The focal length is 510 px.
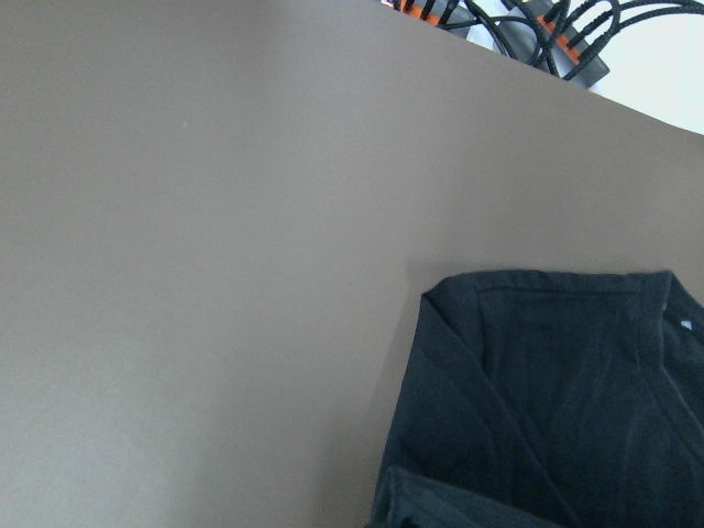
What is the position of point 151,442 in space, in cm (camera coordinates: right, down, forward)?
(-11.6, 10.2, 29.6)

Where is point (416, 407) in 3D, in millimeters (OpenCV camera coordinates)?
(40, 87, 318)

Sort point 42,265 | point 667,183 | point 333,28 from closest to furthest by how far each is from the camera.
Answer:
point 42,265 → point 333,28 → point 667,183

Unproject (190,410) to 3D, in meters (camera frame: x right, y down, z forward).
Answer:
(-0.096, 0.085, 0.304)

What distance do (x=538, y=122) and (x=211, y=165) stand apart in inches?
10.10

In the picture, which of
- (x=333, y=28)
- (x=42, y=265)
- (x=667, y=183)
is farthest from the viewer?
(x=667, y=183)

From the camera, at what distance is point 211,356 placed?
1.031 ft

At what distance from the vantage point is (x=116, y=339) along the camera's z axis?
1.001 ft

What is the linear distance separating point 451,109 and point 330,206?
127 mm

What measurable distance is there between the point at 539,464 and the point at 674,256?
8.39 inches

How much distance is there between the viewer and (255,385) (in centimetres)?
31.5

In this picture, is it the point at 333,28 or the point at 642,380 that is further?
the point at 333,28

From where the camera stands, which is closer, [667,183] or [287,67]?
[287,67]

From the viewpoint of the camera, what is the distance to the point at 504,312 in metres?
0.360

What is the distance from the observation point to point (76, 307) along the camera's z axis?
30.5 centimetres

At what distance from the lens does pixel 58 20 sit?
34.3cm

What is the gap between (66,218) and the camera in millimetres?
314

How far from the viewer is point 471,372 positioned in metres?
0.329

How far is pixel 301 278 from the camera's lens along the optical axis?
0.339m

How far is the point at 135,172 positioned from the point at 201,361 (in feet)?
0.425

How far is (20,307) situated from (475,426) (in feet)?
0.922

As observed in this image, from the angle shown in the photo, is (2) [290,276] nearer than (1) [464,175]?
Yes

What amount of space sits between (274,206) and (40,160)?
147 millimetres
